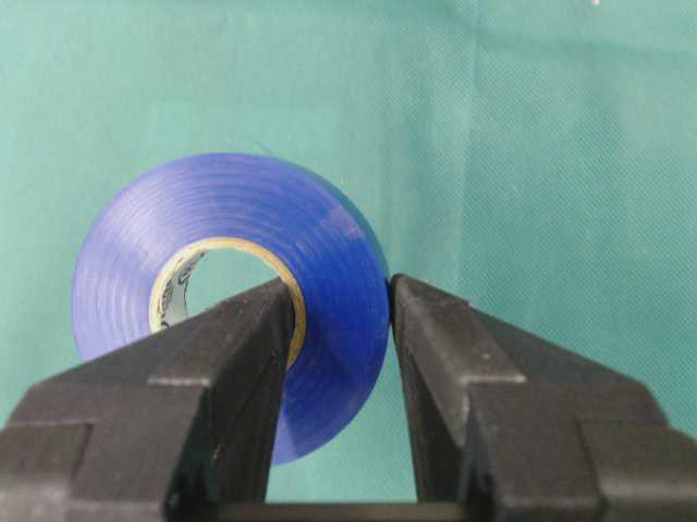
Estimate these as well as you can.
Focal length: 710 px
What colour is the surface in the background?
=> Teal green
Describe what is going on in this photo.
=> A robot gripper with two dark, jointed fingers is positioned around one side of a roll of blue tape. One finger reaches over the roll's centre hole and the other is at its outer edge. The roll rests on a green, fabric-like surface.
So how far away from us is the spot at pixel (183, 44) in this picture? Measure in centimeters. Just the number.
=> 27.4
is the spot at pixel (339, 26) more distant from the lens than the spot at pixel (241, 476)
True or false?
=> true
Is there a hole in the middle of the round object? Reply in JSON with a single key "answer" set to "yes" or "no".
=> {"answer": "yes"}
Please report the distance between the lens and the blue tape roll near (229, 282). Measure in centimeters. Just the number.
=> 25.6
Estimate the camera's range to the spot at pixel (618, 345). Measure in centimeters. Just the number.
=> 24.7
